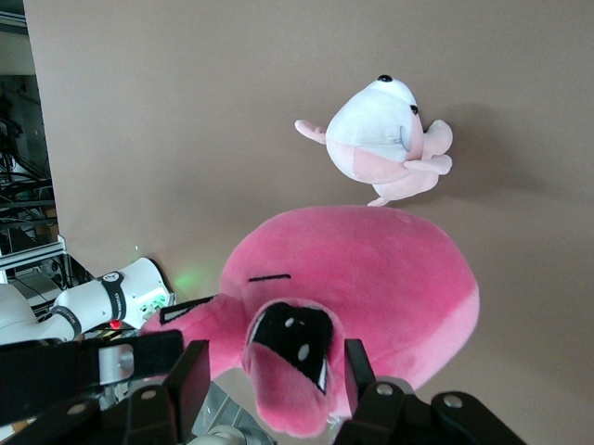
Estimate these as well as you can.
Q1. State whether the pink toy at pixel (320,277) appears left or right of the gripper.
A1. right

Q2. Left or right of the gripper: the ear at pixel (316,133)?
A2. right

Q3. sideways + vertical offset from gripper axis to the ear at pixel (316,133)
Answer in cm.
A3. 3.3 to the right; 13.3 up

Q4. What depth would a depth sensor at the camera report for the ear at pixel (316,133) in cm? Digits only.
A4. 40.7

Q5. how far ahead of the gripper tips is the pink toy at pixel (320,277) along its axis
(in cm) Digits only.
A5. 1.4

